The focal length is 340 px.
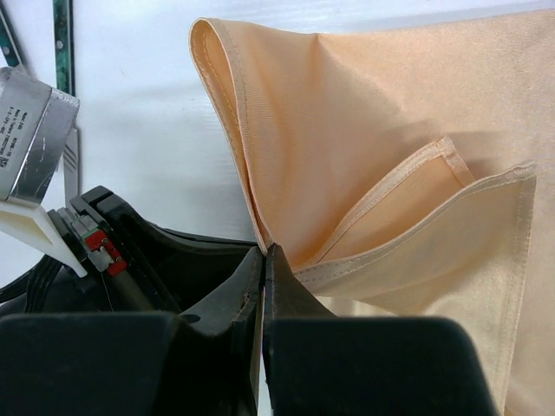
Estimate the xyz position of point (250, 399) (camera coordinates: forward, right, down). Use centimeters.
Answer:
(7.1, -0.6, 3.9)

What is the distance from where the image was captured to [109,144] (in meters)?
0.29

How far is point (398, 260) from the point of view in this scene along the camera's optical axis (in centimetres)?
21.3

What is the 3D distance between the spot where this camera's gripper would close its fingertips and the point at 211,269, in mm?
55

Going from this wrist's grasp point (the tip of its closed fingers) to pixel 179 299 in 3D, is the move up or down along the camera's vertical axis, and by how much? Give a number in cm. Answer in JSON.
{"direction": "down", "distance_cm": 2.7}

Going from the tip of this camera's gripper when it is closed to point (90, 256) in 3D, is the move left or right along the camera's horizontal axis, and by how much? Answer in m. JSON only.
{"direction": "left", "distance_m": 0.066}

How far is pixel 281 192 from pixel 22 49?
28.6 centimetres

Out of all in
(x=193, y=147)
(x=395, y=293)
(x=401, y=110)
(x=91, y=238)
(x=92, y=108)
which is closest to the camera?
(x=91, y=238)

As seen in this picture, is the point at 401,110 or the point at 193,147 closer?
the point at 401,110

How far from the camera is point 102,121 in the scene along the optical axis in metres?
0.29

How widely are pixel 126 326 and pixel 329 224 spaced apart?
7.51 inches

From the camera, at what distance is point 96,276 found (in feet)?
0.44

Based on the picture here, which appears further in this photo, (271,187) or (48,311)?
(271,187)

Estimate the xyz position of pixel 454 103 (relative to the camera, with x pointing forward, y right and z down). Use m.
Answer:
(0.196, 0.101, -0.062)

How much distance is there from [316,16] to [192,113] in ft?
0.36

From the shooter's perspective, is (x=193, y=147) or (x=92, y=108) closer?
(x=193, y=147)

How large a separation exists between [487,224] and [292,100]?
0.13 meters

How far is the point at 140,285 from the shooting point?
0.479 ft

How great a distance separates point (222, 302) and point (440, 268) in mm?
169

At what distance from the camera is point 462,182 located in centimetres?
20.2

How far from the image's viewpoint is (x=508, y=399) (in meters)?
0.22

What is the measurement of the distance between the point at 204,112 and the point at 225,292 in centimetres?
19.1

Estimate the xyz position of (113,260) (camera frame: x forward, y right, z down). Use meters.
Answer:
(0.136, -0.066, 0.020)

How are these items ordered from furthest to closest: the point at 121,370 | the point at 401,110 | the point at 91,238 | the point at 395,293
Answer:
the point at 395,293
the point at 401,110
the point at 91,238
the point at 121,370

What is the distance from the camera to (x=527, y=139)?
0.19 m

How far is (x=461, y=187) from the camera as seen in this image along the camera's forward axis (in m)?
0.20

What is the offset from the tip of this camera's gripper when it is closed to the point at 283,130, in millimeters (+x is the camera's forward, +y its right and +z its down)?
(41, 7, -64)
